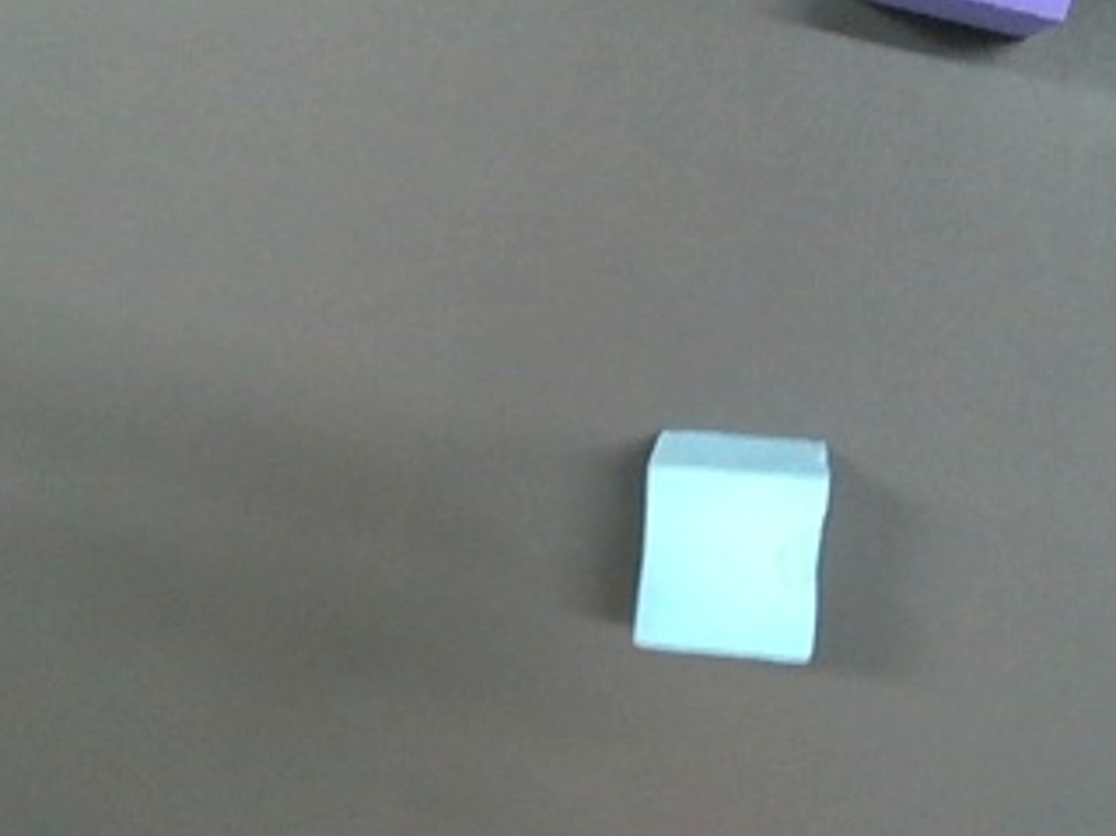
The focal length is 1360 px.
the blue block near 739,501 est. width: 56 mm
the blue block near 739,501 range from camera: 441 mm
